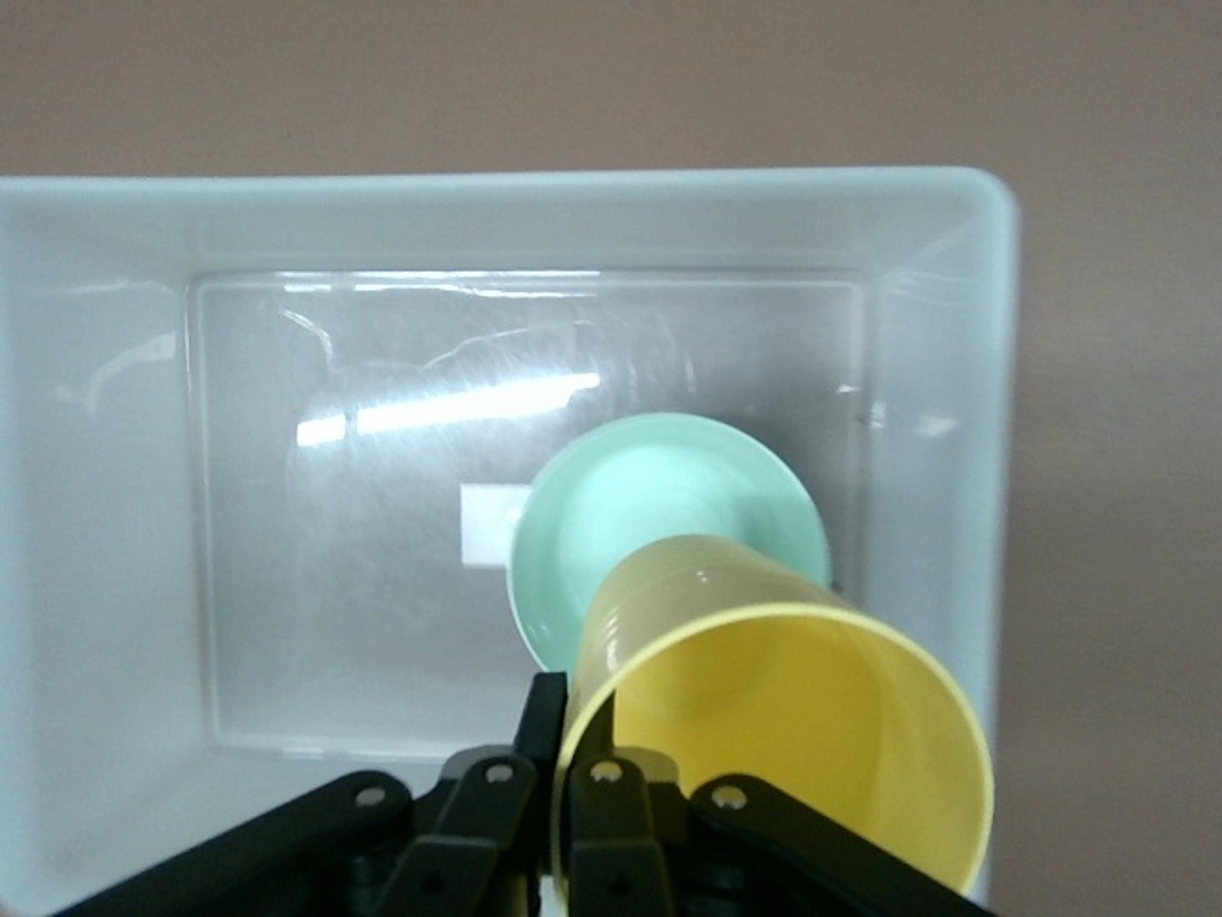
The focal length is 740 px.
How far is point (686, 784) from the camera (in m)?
0.198
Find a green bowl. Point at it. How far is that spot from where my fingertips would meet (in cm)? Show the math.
Where the fingertips would meet: pixel (570, 746), depth ≈ 16.4 cm
Green bowl: pixel (646, 478), depth ≈ 31.8 cm
Ahead = object depth - fingertip depth = 31.8 - 16.4 = 15.4 cm
Right of the fingertips ≈ 2.3 cm
Down from the fingertips ≈ -5.7 cm
Distance = sqrt(ahead^2 + right^2 + down^2) = sqrt(15.4^2 + 2.3^2 + (-5.7)^2) = 16.6 cm
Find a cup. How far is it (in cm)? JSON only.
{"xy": [739, 669], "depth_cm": 21.8}
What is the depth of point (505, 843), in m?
0.097
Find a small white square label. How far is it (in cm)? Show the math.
Position in the image: (489, 514)
Opposite edges: (495, 486), (495, 566)
Apparent span = 566 - 486 = 80 px
Real span ≈ 3.5 cm
Depth = focal length * real span / apparent span = 740 * 3.5 / 80 = 32.4 cm
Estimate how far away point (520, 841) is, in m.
0.105
